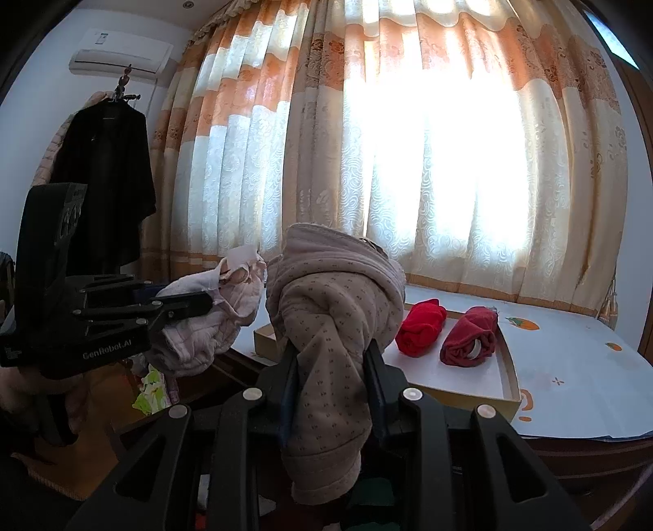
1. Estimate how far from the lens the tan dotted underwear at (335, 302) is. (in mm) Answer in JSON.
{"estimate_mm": 100}
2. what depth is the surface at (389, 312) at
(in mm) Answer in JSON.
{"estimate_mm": 122}
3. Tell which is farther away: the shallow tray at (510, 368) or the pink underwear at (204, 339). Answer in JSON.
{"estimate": "shallow tray"}
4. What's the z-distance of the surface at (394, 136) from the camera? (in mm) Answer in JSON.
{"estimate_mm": 630}
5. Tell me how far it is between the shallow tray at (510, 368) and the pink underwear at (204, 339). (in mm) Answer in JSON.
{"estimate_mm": 303}
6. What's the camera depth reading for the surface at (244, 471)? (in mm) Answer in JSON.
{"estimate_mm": 44}
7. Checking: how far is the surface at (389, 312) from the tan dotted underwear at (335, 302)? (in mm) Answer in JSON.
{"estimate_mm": 36}
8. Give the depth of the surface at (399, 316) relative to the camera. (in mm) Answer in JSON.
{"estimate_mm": 125}
